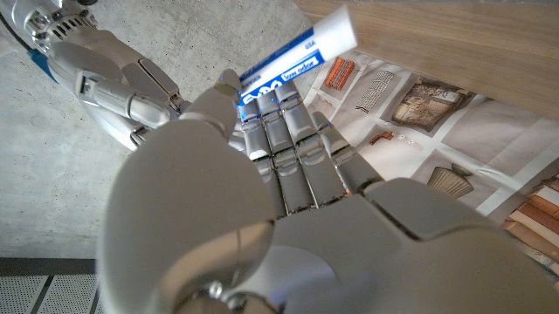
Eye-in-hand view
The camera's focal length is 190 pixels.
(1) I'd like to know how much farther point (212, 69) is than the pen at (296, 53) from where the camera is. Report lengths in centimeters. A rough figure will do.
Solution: 65
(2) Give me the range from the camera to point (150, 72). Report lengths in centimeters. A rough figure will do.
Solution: 23
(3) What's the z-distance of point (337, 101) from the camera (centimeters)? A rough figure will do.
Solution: 77
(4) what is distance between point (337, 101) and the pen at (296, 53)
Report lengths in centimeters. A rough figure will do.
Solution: 73
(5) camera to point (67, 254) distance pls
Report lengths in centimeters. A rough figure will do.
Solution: 95
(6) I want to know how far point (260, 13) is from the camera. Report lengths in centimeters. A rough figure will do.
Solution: 71
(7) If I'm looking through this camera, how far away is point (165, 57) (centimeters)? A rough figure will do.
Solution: 68
